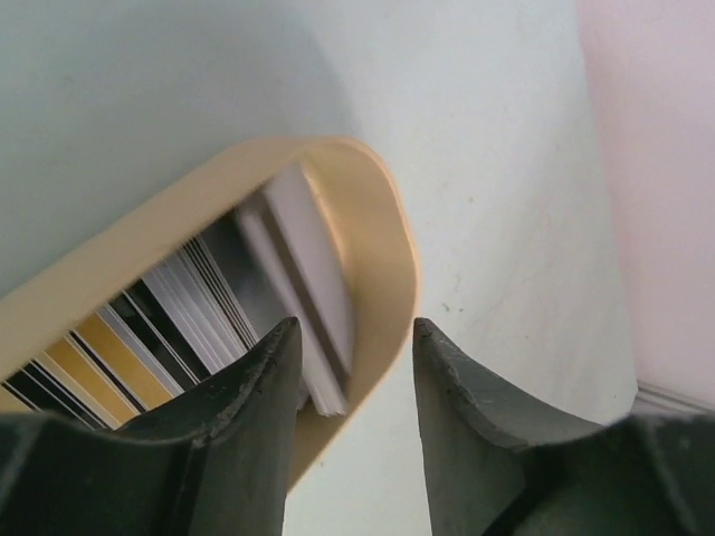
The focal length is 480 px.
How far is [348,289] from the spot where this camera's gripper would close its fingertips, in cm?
5.3

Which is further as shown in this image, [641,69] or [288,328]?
[641,69]

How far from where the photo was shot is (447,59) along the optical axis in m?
0.253

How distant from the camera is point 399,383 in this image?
0.926ft

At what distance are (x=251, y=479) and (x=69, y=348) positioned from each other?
70mm

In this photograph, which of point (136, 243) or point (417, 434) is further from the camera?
point (417, 434)

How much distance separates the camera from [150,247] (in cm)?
12.4

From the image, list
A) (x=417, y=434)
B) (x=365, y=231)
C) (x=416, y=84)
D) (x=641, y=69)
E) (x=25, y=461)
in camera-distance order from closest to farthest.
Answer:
(x=25, y=461) < (x=365, y=231) < (x=416, y=84) < (x=417, y=434) < (x=641, y=69)

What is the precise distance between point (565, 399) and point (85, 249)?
1.782ft

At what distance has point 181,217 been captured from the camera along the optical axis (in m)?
0.132

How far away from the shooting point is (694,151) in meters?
0.417

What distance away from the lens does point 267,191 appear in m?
0.159

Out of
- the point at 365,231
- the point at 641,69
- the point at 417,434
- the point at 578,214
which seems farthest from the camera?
the point at 578,214

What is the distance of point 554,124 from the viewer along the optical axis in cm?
37.1

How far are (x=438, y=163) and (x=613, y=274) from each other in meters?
0.428

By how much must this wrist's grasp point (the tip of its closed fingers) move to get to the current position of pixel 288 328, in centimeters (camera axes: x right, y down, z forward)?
(-1.8, -0.2, -1.8)

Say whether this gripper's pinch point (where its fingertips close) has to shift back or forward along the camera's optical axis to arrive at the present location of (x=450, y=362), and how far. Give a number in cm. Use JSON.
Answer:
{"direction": "back", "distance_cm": 4.7}

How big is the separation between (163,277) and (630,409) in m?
0.950

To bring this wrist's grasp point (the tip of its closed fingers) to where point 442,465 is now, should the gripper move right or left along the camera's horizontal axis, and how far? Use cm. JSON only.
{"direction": "right", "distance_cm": 1.7}

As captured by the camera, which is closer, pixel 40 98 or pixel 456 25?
pixel 40 98

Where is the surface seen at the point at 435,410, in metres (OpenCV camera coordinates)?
(0.017, 0.030, 0.102)

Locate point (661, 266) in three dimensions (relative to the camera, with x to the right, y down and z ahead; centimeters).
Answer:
(36.6, -0.2, 57.0)

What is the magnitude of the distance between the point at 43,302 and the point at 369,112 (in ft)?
0.499

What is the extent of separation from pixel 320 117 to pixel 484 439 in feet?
0.535

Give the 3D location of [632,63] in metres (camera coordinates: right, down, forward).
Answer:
(0.219, -0.163, 0.377)

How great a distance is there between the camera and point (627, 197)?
1.653 feet

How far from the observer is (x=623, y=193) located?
50.2 cm
